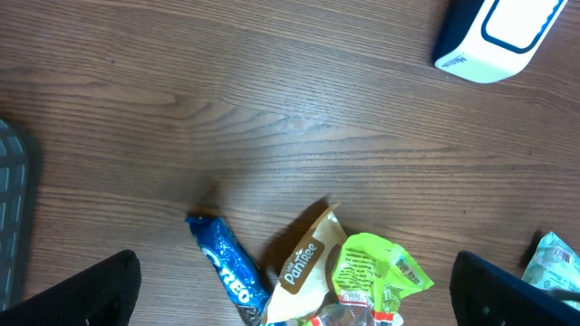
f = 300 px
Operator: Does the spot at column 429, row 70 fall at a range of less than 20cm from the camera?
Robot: no
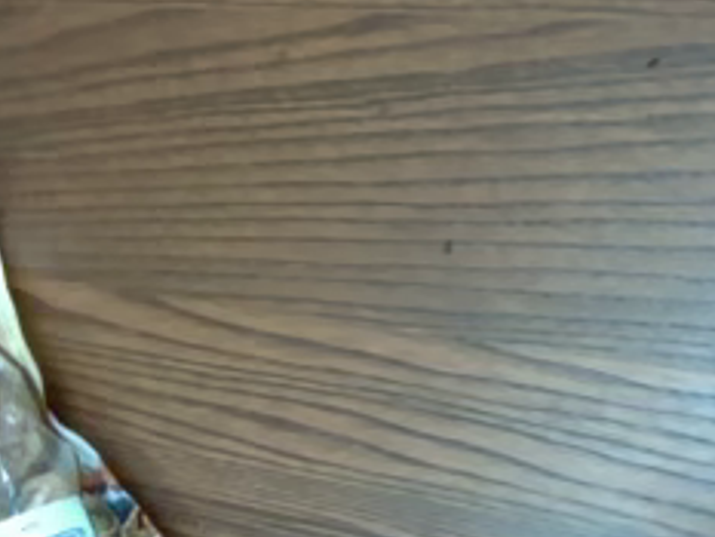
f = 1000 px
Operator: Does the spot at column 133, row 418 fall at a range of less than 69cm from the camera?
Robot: yes
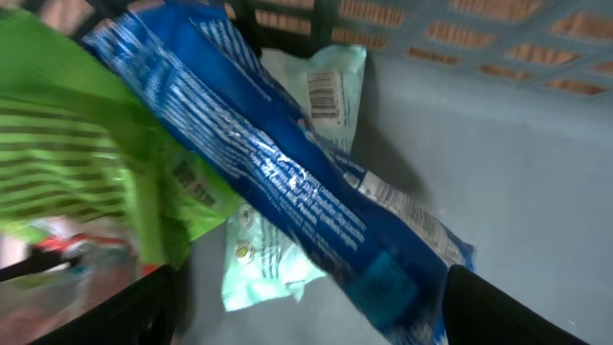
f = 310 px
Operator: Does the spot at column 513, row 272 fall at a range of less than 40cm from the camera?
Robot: yes
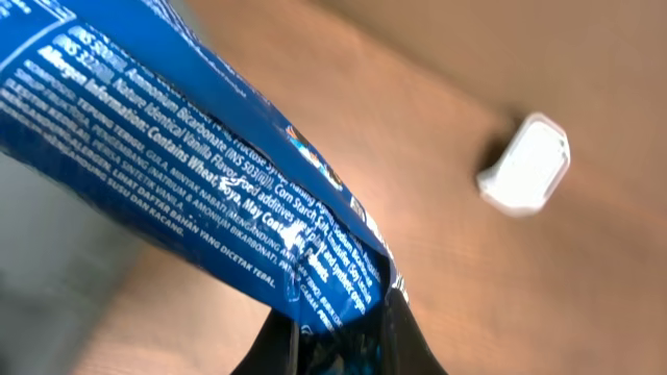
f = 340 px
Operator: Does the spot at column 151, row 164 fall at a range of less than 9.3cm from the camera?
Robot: yes
